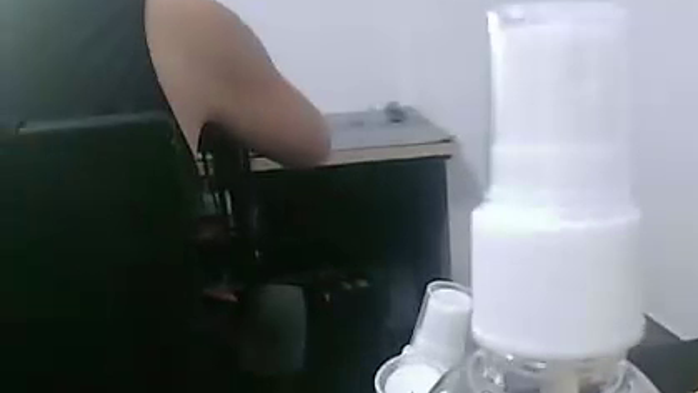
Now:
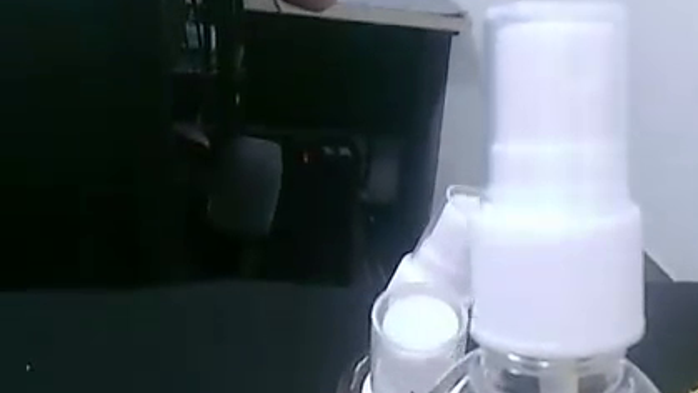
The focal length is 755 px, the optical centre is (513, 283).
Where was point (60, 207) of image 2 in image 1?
[112, 377]
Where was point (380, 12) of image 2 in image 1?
[375, 152]
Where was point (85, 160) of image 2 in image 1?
[130, 331]
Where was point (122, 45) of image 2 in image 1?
[151, 225]
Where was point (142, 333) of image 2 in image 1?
out of view
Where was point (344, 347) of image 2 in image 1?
out of view
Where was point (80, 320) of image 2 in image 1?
out of view
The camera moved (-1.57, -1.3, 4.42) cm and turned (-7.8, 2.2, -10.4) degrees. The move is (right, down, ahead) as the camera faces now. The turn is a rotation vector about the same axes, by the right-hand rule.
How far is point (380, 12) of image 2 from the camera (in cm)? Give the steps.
In image 1: (375, 152)
Lens distortion: small
Without the rotation = (375, 152) rotated by (7.8, -2.2, 10.4) degrees = (376, 15)
Shift in x = 376 - 380 = -4 px, too small to triangulate
Depth by eye ≈ 152.9 cm
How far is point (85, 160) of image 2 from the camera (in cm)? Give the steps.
In image 1: (130, 331)
Lens distortion: small
Without the rotation = (130, 331) rotated by (7.8, -2.2, 10.4) degrees = (97, 154)
Shift in x = 97 - 85 = 12 px
Pixels from centre = 97 - 513 = -416 px
Depth = (focal length · move right - pixels from centre · move ahead) / shift = (755 · (-1.57) - (-416) · 4.42) / 12 = (-1185.35 - (-1838.72)) / 12 = 653.37 / 12 = 54.4 cm
